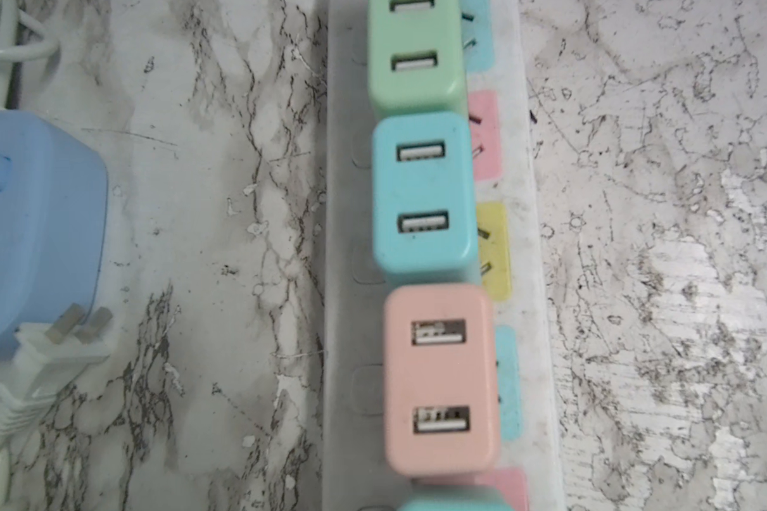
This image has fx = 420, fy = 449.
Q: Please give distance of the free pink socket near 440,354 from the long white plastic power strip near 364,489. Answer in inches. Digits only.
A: 2.5
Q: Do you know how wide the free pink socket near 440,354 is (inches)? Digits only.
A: 1.0
